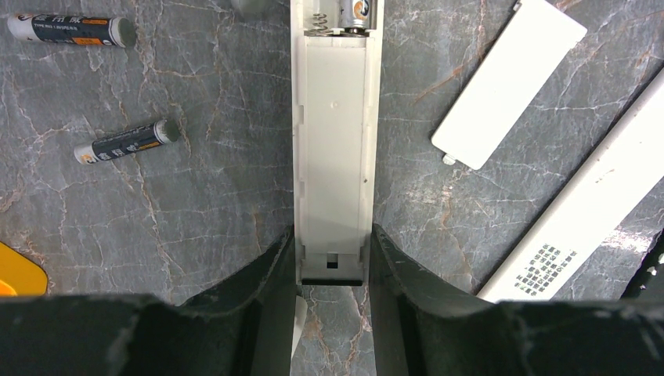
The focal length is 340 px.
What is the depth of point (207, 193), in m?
0.150
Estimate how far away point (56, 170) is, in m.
0.151
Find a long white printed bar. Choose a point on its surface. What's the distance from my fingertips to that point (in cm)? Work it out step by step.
Where the fingertips would meet: at (332, 231), depth ≈ 14.9 cm
Long white printed bar: at (540, 35), depth ≈ 11.9 cm
Forward = object depth - fingertip depth = 11.9 - 14.9 = -3.0 cm
Right of the fingertips ≈ 7.4 cm
Down from the fingertips ≈ -7.3 cm
Distance = √(forward² + right² + down²) = √((-3.0)² + 7.4² + (-7.3)²) = 10.8 cm
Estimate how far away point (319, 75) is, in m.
0.109
